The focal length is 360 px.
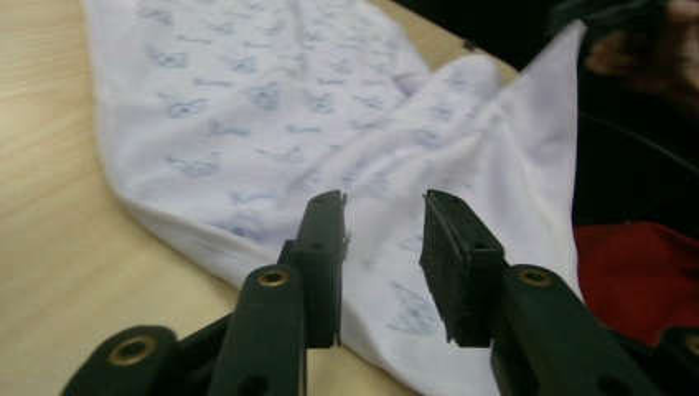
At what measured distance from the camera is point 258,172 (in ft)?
0.70

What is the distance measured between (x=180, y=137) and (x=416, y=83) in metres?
0.26

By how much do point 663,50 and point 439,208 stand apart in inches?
16.37

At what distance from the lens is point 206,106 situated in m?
0.24

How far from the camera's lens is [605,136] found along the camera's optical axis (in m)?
0.44

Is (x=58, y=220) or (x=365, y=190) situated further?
(x=365, y=190)

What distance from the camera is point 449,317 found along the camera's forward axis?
0.08 meters

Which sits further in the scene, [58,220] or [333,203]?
[58,220]

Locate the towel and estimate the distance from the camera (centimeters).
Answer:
[330, 131], 27.6 centimeters

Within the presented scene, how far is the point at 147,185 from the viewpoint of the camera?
178 mm

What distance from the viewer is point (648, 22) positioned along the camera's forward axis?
1.084 feet

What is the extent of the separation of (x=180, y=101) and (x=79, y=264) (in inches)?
4.84

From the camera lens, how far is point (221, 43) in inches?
12.01

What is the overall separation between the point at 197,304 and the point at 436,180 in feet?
0.58

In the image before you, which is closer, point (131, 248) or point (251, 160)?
point (131, 248)

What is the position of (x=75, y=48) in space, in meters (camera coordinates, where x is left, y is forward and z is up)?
(0.186, 0.240, 0.101)

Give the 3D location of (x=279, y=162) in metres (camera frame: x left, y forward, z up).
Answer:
(0.045, 0.228, 0.023)

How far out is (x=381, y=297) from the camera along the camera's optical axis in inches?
7.32
